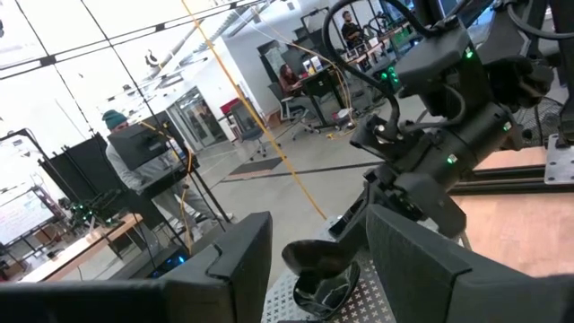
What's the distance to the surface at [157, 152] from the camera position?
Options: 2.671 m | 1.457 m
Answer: 2.671 m
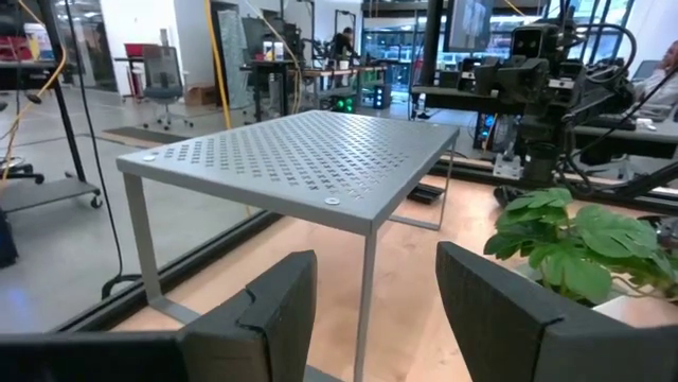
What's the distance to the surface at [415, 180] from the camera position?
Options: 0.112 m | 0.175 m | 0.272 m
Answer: 0.272 m
